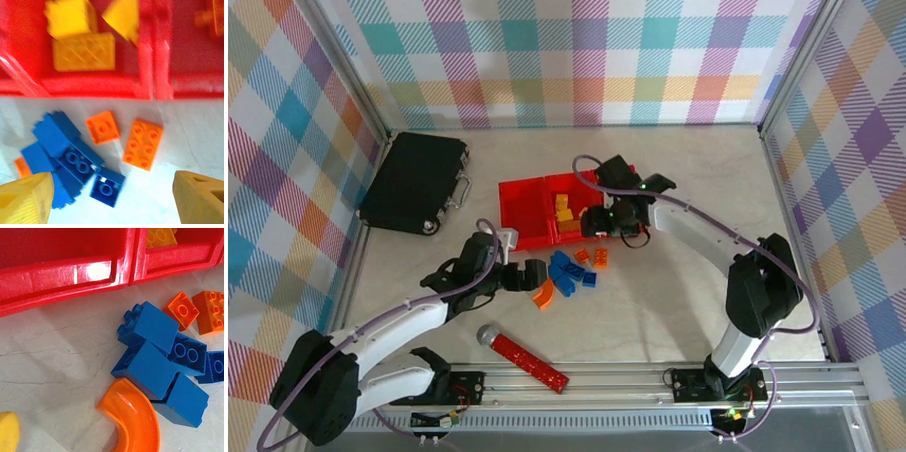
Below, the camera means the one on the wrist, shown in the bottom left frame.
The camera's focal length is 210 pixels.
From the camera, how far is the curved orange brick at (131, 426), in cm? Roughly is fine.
16
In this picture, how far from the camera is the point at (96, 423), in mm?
166
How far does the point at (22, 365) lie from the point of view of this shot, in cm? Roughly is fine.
15
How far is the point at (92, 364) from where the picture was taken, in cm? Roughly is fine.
18
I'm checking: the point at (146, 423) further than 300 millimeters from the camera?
Nope
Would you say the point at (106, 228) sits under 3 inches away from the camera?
Nope
